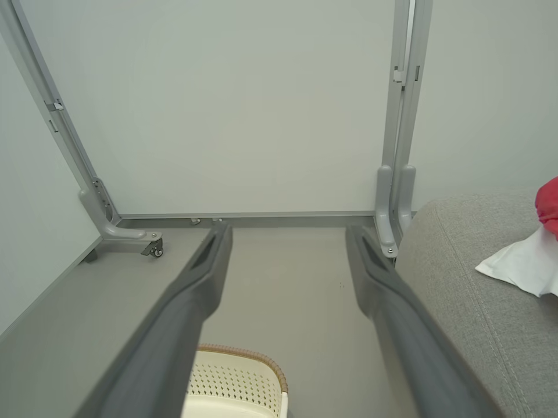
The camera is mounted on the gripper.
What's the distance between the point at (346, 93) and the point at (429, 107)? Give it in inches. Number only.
8.5
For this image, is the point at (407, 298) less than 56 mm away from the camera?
nope
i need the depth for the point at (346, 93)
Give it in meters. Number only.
0.740
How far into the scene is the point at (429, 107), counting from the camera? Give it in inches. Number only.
28.6
